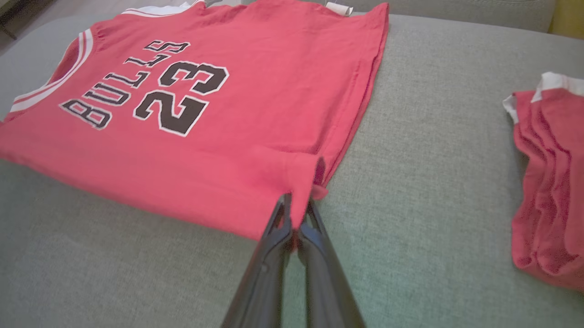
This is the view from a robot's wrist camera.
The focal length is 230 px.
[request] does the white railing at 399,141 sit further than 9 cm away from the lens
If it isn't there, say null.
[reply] null
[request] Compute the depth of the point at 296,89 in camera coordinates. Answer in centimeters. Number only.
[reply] 21.0
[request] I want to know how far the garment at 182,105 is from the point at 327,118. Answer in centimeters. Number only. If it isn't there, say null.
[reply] 14.2
